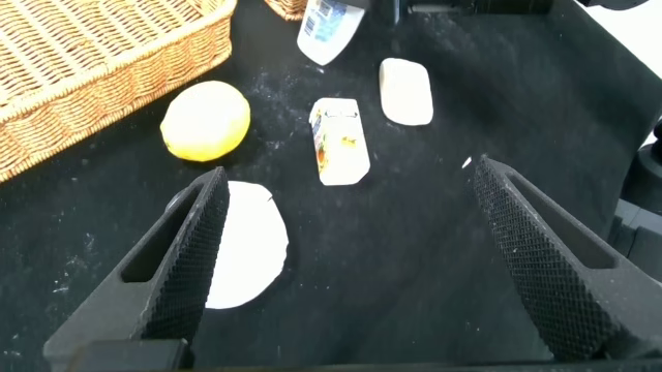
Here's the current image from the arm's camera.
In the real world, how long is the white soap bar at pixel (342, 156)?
~0.088 meters

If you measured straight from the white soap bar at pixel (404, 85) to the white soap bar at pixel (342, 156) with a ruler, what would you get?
~0.153 meters

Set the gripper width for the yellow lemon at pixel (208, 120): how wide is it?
~0.078 meters

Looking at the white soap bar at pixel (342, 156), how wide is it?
~0.051 meters

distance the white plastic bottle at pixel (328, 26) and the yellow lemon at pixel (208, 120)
~0.169 meters

